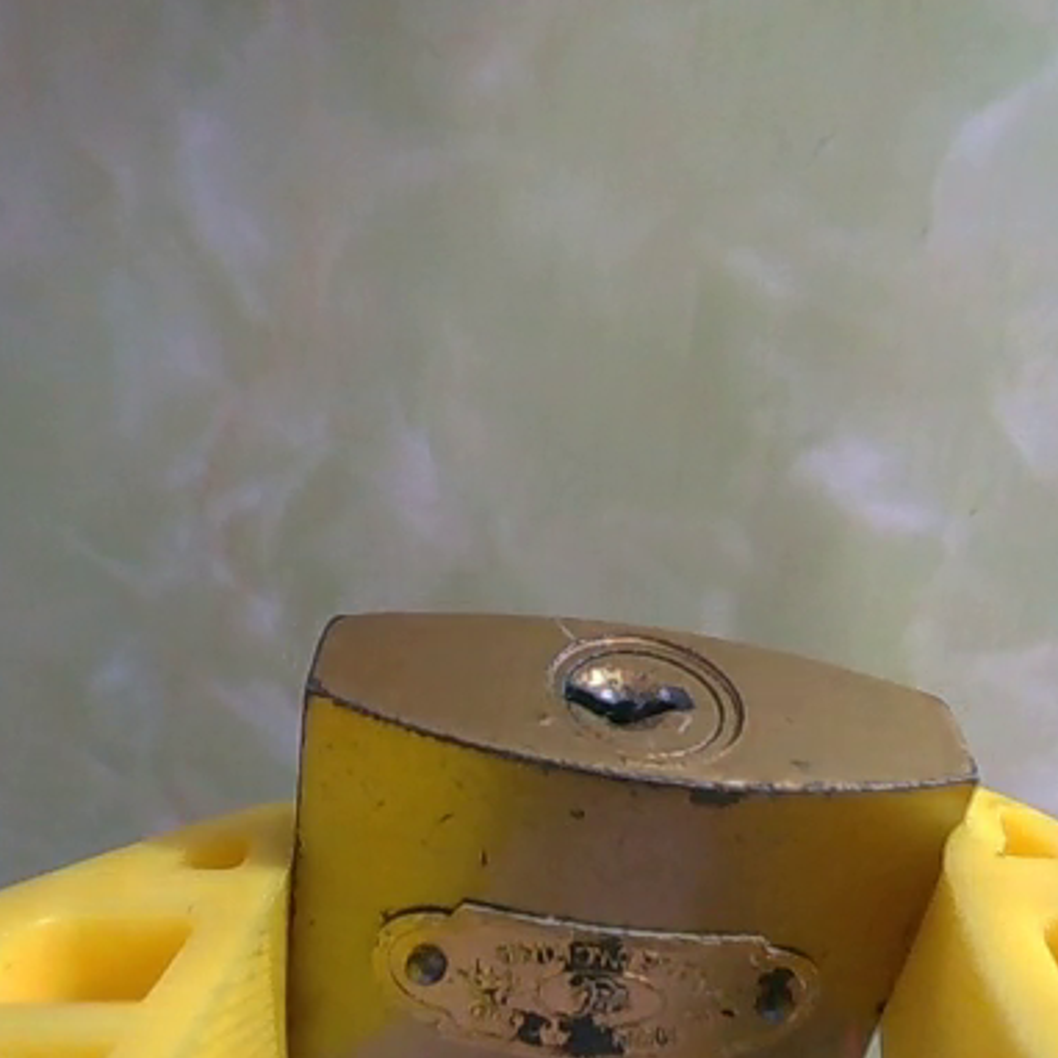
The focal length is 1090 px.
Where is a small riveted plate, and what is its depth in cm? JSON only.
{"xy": [494, 976], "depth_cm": 7.5}
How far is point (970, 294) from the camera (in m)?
0.13
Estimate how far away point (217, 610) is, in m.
0.15
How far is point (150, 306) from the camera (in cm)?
14.8
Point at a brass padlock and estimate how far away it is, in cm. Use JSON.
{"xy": [619, 871], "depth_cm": 7.1}
